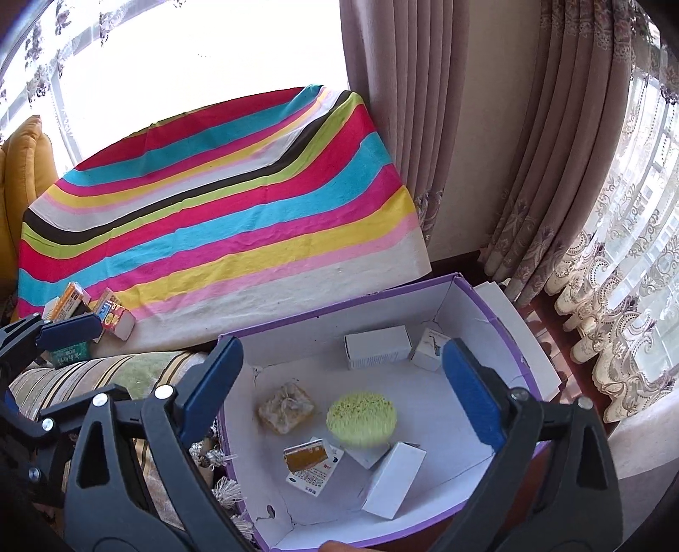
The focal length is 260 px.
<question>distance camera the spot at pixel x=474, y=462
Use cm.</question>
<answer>22.7 centimetres.</answer>
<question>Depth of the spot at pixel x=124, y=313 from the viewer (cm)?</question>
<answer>23.7 centimetres.</answer>
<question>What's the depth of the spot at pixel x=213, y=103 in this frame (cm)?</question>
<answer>53.8 centimetres.</answer>
